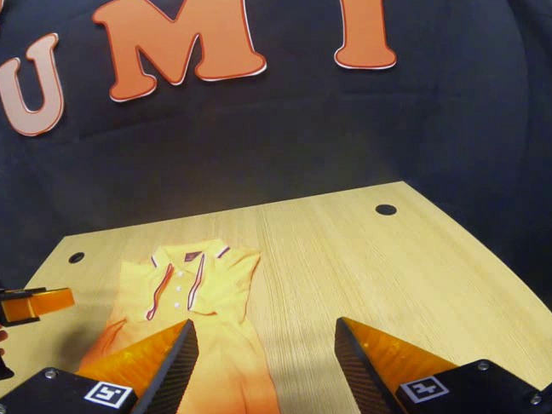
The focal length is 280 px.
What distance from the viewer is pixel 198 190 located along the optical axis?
2.281ft

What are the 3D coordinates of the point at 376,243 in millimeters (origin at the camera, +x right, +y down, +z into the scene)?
(204, 82, 523)

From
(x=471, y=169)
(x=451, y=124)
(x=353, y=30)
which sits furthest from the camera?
(x=471, y=169)

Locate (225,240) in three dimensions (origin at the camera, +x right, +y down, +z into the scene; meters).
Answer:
(-0.111, 0.084, 0.594)

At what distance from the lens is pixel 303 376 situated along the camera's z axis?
0.29 metres

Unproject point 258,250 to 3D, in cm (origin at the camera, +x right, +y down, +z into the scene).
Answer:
(-3.5, 9.9, 54.8)

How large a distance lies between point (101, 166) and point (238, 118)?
1.254 feet

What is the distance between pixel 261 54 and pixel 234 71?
7.5 cm

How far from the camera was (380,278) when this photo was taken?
0.43 m

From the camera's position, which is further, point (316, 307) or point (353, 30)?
point (353, 30)

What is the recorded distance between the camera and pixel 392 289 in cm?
40.5

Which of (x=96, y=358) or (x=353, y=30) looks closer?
(x=96, y=358)

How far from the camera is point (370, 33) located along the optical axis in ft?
1.64

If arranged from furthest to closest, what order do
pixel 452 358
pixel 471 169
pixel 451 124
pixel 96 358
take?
pixel 471 169 > pixel 451 124 > pixel 96 358 > pixel 452 358

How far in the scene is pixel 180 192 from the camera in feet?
2.27

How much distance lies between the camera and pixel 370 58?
0.54 meters

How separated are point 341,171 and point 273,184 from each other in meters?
0.19

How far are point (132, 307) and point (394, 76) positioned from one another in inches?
31.95

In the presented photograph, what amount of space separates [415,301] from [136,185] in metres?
0.70

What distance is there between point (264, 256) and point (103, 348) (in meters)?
0.36

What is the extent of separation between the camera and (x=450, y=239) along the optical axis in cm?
48.6

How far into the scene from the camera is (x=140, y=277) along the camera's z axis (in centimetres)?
47.3

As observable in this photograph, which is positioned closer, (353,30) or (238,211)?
(353,30)
